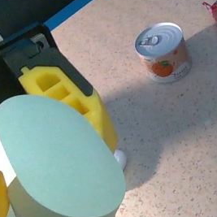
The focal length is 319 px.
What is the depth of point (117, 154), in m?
0.420
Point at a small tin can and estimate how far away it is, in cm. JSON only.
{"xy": [161, 51], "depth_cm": 46.0}
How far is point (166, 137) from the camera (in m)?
0.430
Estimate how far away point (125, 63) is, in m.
0.564
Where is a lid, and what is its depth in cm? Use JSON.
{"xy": [54, 159], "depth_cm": 10.5}
